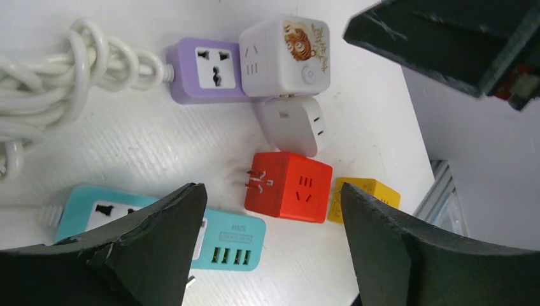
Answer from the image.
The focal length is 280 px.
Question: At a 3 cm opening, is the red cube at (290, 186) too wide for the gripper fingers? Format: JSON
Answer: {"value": true}

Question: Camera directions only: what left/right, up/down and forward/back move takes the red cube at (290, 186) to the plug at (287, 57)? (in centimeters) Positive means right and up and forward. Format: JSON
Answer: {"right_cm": -0.4, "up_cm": 10.0, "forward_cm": -3.9}

